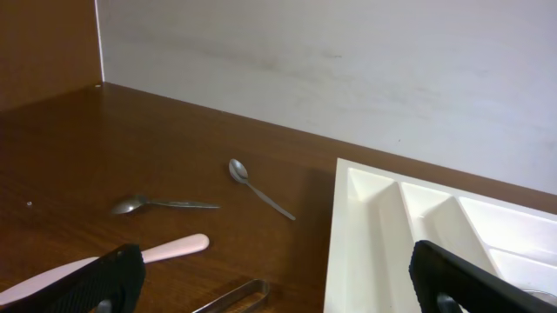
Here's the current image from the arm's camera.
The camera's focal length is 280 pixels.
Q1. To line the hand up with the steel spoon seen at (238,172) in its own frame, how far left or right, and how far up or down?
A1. left by 2.5 inches, down by 5.6 inches

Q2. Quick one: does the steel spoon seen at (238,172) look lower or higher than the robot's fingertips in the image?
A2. higher

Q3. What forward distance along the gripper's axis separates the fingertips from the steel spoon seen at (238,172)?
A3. approximately 12.3 inches

